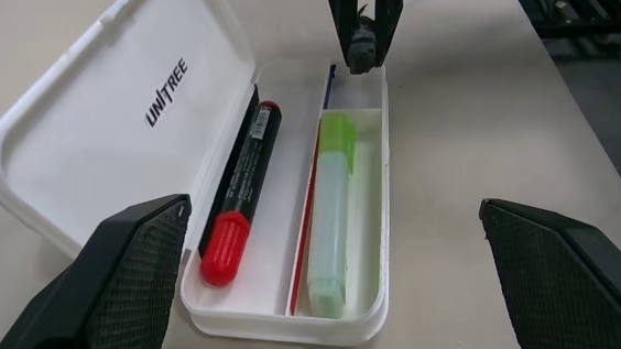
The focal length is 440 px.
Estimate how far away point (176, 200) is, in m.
0.100
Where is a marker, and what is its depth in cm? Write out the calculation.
Location: (231, 226)
Opposite edges: (228, 189), (258, 198)
Apparent size = √((258 − 228)² + (198 − 189)²) = 31 px
Physical size ≈ 1.5 cm
Depth = focal length × physical size / apparent size = 440 × 1.5 / 31 = 21.3 cm
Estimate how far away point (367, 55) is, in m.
0.221
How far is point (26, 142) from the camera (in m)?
0.136
